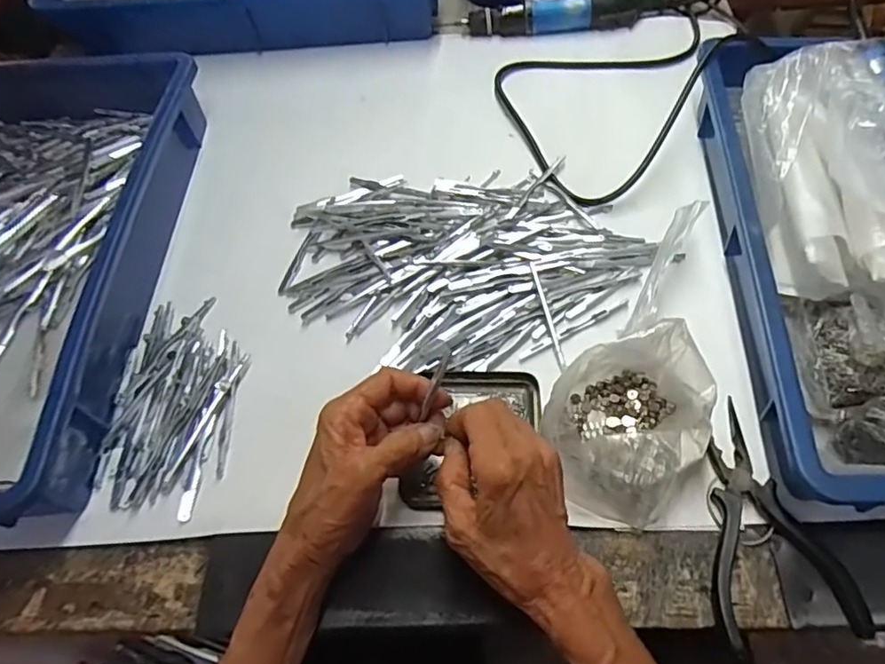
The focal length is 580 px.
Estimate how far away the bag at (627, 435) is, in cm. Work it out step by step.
Edge pixels: (588, 349), (659, 518)
Real size ≈ 12.3 cm
Size in the image = √((659 - 588)² + (518 - 349)²) = 183 px
Depth = focal length × real size / size in the image = 580 × 12.3 / 183 = 39.0 cm
